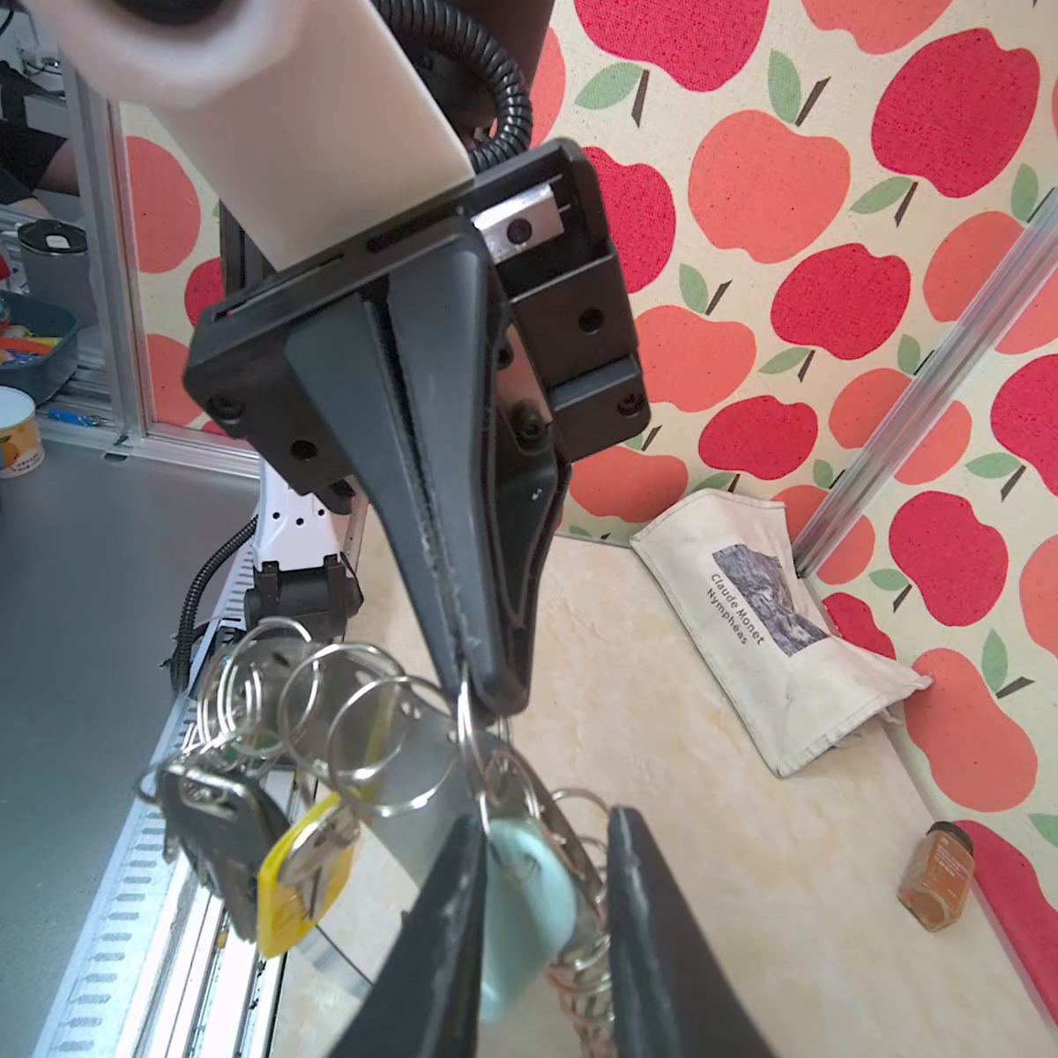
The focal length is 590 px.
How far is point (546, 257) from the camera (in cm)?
14.1
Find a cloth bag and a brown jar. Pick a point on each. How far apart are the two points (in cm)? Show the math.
Cloth bag: at (803, 685), depth ≈ 70.4 cm
Brown jar: at (944, 857), depth ≈ 62.3 cm
Gap across the image ≈ 18.5 cm
Depth gap = 70.4 − 62.3 = 8.1 cm
Total distance = √(gap across the image² + depth gap²) = √(18.5² + 8.1²) = 20.2 cm
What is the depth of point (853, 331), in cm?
79.0
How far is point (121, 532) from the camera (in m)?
0.641
